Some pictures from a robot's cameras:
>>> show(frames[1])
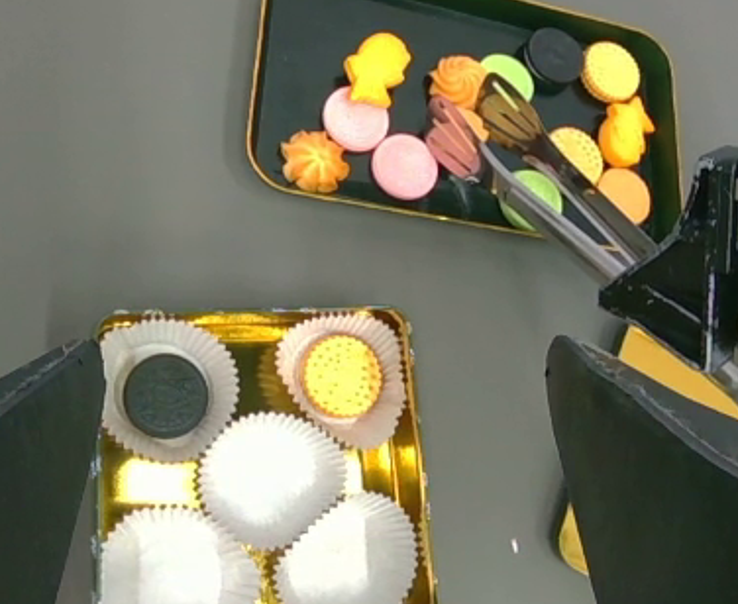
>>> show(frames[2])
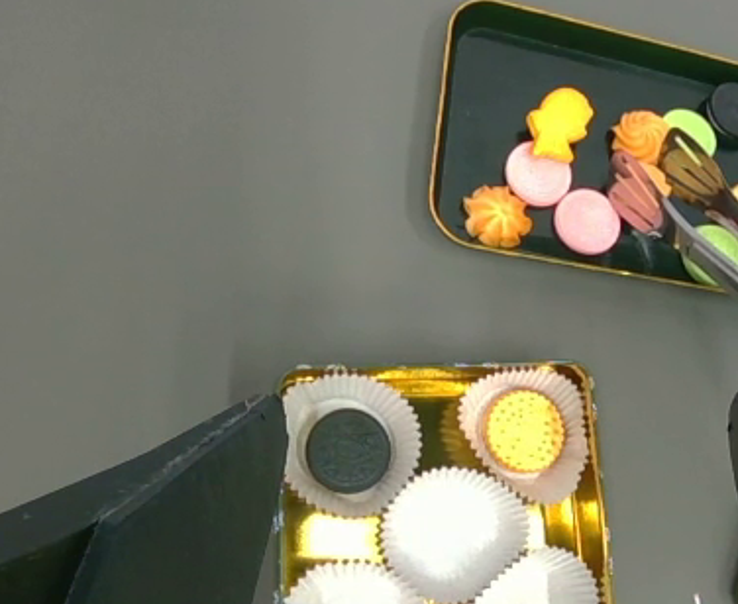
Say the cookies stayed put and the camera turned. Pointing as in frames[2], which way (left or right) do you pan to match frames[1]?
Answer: right
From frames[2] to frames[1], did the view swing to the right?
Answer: yes
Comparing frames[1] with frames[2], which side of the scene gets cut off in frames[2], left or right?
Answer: right
